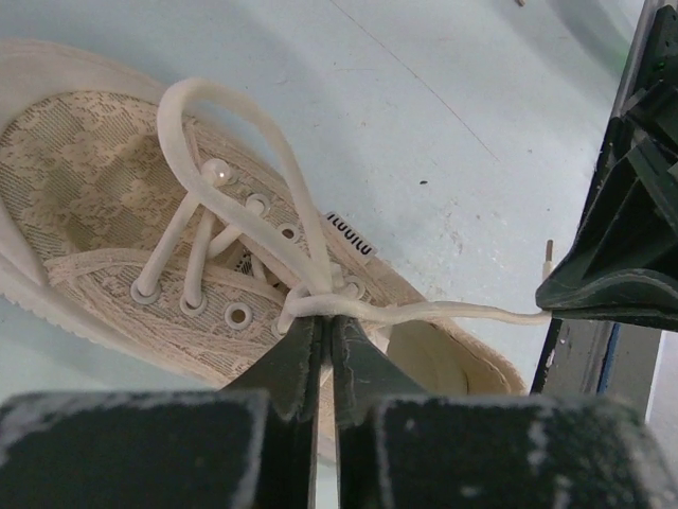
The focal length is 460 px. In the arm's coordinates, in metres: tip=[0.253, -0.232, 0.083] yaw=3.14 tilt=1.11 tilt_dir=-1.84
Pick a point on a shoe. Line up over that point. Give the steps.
Shoe: pixel (93, 200)
Going straight down, the gripper lands at: (251, 316)
Gap right in the picture ≈ -0.071 m
Gap up in the picture ≈ 0.039 m
Picture right, in the arm's axes = (cos(yaw), sin(yaw)) = (cos(3.14), sin(3.14)) = (-1.000, 0.002)
Picture up, in the arm's axes = (-sin(yaw), cos(yaw)) = (-0.002, -1.000)
Move = gap right · picture right + gap up · picture up = -0.071 · (-1.000, 0.002) + 0.039 · (-0.002, -1.000) = (0.071, -0.039) m
Goal = tip + move = (0.253, -0.232) + (0.071, -0.039) = (0.324, -0.271) m
Length of the move = √(0.071² + (-0.039)²) = 0.081 m
Lined up before the move (within 0.02 m)? 0.081 ≥ 0.02, so no
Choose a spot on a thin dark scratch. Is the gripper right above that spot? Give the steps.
Thin dark scratch: pixel (371, 36)
Going straight down, the gripper lands at: (251, 316)
Gap right in the picture ≈ 0.070 m
Gap up in the picture ≈ 0.169 m
Picture right, in the arm's axes = (cos(yaw), sin(yaw)) = (cos(3.14), sin(3.14)) = (-1.000, 0.002)
Picture up, in the arm's axes = (-sin(yaw), cos(yaw)) = (-0.002, -1.000)
Move = gap right · picture right + gap up · picture up = 0.070 · (-1.000, 0.002) + 0.169 · (-0.002, -1.000) = (-0.070, -0.169) m
Goal = tip + move = (0.253, -0.232) + (-0.070, -0.169) = (0.183, -0.401) m
Length of the move = √((-0.070)² + (-0.169)²) = 0.183 m
Lined up (within 0.02 m)? 0.183 ≥ 0.02, so no
